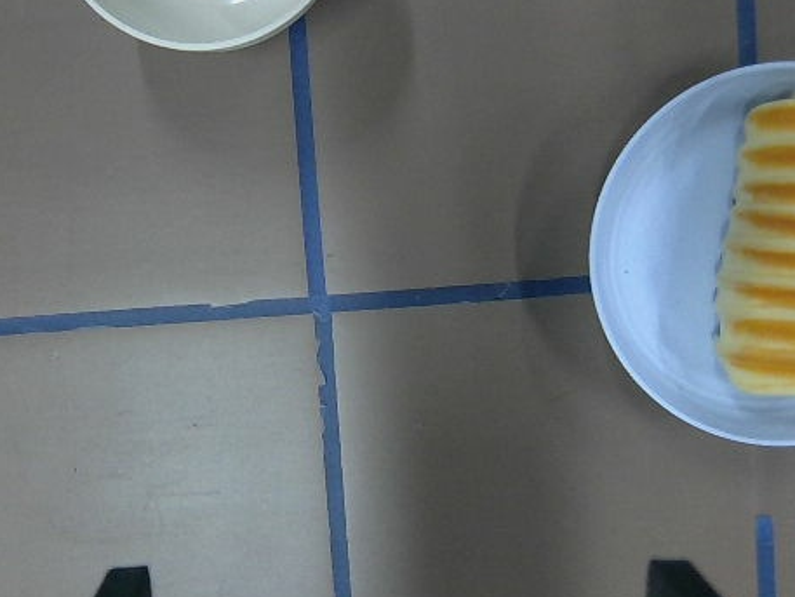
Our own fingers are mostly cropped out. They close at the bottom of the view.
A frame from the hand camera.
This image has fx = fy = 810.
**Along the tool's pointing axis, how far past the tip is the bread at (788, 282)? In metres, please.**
about 0.247 metres

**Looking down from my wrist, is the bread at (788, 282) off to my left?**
no

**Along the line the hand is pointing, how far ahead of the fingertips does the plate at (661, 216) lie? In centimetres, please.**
about 29.5 centimetres

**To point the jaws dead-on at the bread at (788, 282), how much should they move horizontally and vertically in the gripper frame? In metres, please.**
right: 0.213 metres and up: 0.034 metres

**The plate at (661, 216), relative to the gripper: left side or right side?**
right

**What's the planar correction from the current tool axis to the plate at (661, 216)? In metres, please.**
right: 0.167 metres and up: 0.065 metres

